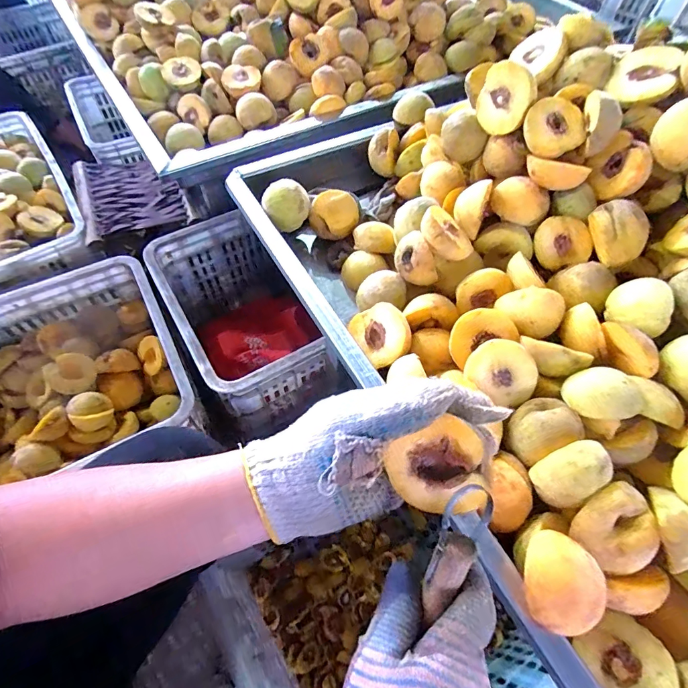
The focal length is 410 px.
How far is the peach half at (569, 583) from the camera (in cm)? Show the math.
Opposite edges: (561, 532), (562, 636)
True span ≈ 7.7 cm
Span in the image = √((562 - 561)² + (636 - 532)²) = 104 px
Depth = focal length × true span / span in the image = 410 × 7.7 / 104 = 30.4 cm
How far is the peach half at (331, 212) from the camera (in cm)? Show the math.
Opposite edges: (309, 214), (361, 214)
True span ≈ 7.0 cm
Span in the image = 361 - 309 = 52 px
Depth = focal length × true span / span in the image = 410 × 7.0 / 52 = 55.2 cm
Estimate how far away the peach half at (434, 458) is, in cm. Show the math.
Opposite edges: (392, 486), (482, 441)
True span ≈ 6.5 cm
Span in the image = √((482 - 392)² + (486 - 441)²) = 101 px
Depth = focal length × true span / span in the image = 410 × 6.5 / 101 = 26.4 cm
